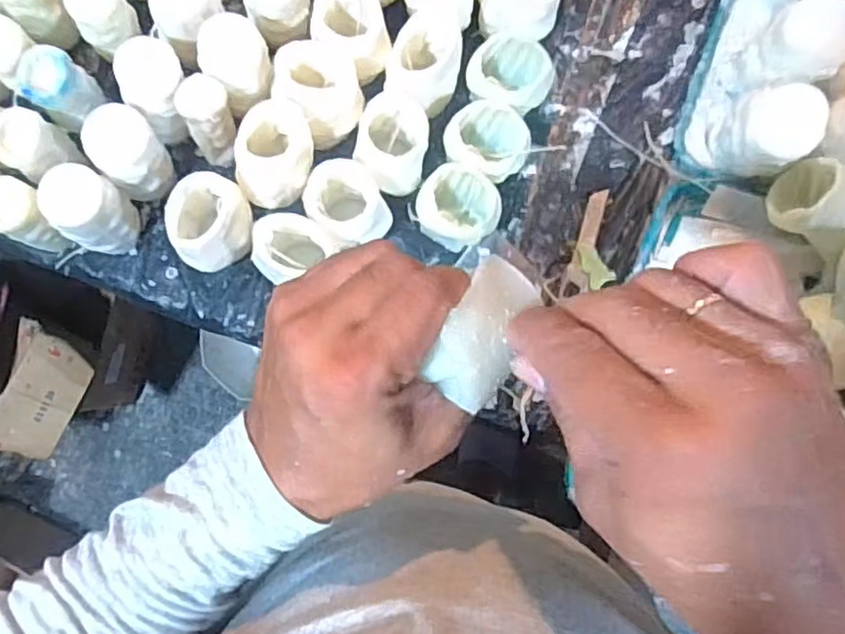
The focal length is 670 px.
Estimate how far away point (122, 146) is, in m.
0.618
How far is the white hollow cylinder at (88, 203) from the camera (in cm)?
64.2
